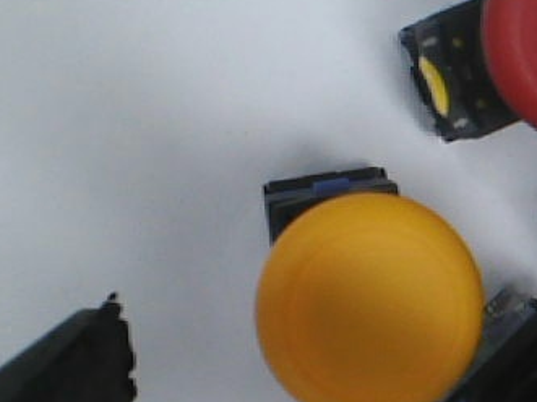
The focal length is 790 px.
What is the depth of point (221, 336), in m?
0.204
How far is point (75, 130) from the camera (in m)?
0.196
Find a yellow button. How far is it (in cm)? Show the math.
Location: (369, 299)
Edge pixels: (257, 307), (482, 307)
Size in pixels = 482 − 257 = 225 px
Real size ≈ 3.8 cm
Depth = focal length × real size / size in pixels = 790 × 3.8 / 225 = 13.3 cm
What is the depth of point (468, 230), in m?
0.211
